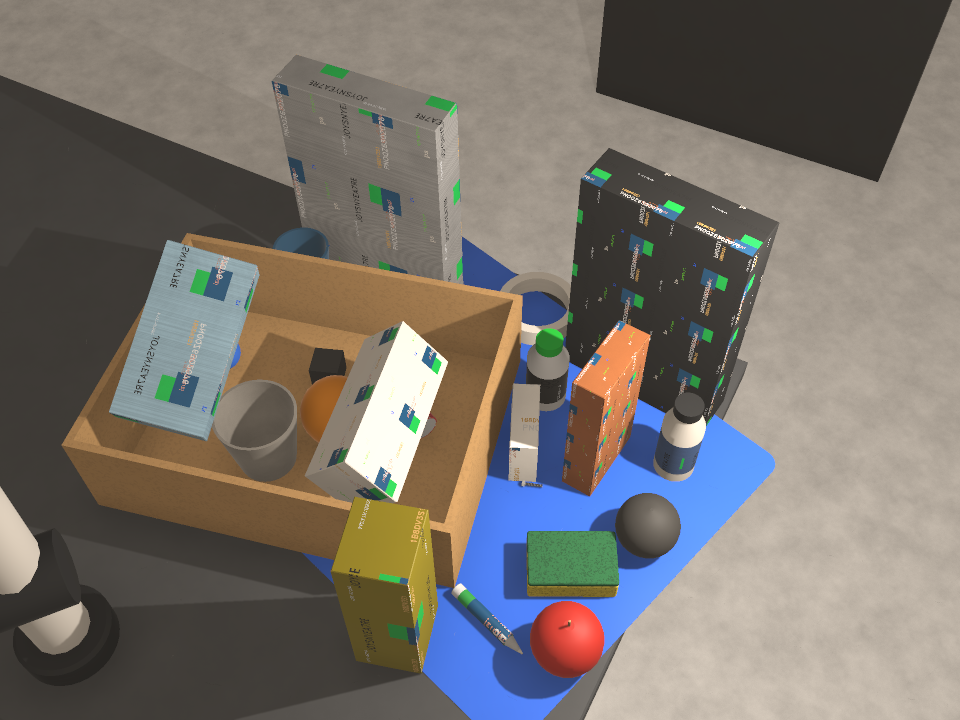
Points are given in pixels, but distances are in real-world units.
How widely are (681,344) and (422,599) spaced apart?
15.00 inches

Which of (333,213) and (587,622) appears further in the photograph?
(333,213)

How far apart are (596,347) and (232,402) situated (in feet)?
1.341

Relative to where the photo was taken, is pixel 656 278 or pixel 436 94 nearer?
pixel 656 278

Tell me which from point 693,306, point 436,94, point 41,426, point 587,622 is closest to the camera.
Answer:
point 587,622

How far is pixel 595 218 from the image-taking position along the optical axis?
40.05 inches

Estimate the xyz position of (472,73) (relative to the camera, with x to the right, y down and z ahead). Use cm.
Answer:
(-1.9, -72.8, 260.0)

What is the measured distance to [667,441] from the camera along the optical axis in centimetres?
107.0

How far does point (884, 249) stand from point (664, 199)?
1434mm

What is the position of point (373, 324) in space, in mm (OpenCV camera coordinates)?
(-127, -42, 1223)

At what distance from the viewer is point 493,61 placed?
2629 mm

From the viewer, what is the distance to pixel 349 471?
988 millimetres

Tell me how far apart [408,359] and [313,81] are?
31.2 centimetres

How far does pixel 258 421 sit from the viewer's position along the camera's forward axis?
1.137m

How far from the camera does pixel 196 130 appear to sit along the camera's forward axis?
97.53 inches

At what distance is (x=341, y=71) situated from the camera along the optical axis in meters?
1.094

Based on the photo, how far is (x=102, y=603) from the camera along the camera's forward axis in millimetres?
1004

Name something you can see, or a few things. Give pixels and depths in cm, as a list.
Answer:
- cup (257, 426): 114.2 cm
- box (524, 432): 107.7 cm
